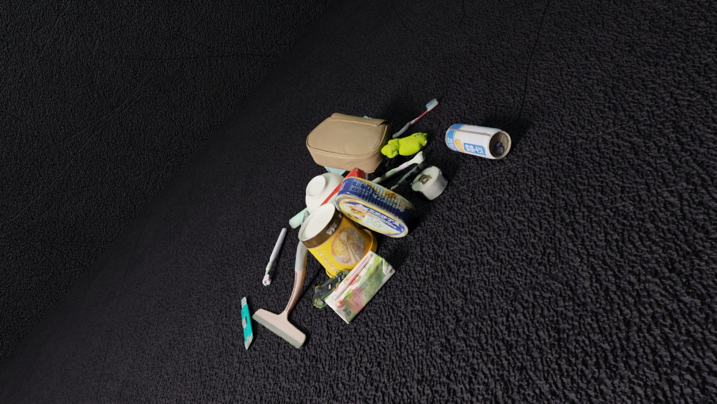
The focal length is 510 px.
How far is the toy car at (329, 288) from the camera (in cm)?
94.2
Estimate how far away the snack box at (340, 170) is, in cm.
134.4
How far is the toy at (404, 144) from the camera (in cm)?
113.9
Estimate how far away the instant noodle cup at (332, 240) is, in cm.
98.3
